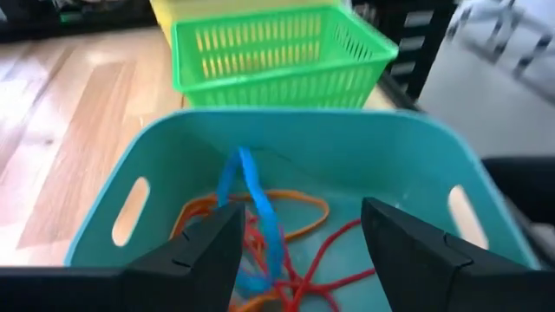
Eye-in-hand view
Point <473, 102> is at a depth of 64.0 inches.
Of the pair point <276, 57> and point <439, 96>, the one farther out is point <439, 96>.
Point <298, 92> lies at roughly 7.6 inches from the camera.
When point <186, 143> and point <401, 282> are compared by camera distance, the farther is point <186, 143>.
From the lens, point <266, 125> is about 5.8 inches away.
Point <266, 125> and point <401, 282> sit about 3.8 inches from each other.
